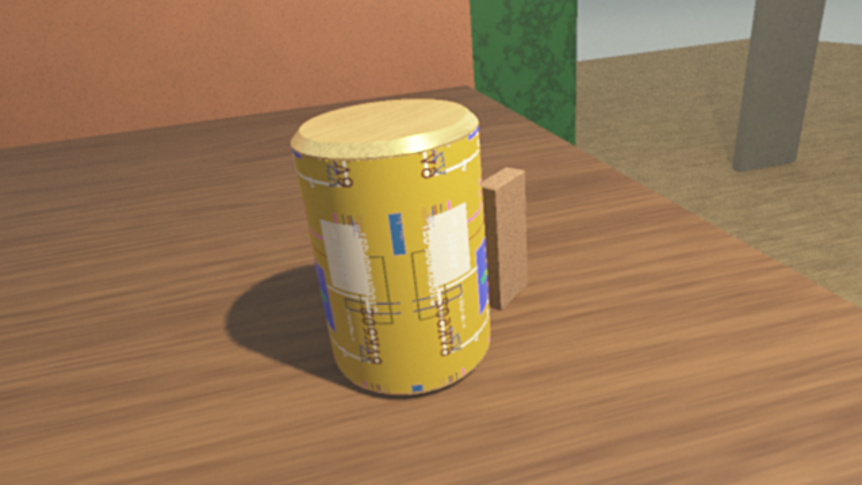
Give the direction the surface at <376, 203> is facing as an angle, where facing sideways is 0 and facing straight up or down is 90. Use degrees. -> 0 degrees
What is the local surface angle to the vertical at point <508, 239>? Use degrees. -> 0 degrees
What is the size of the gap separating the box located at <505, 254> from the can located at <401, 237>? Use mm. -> 8 mm
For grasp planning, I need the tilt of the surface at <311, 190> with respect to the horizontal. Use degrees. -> 90 degrees
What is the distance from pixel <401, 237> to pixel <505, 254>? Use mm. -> 88 mm
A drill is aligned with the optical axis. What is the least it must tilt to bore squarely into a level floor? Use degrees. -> 62 degrees
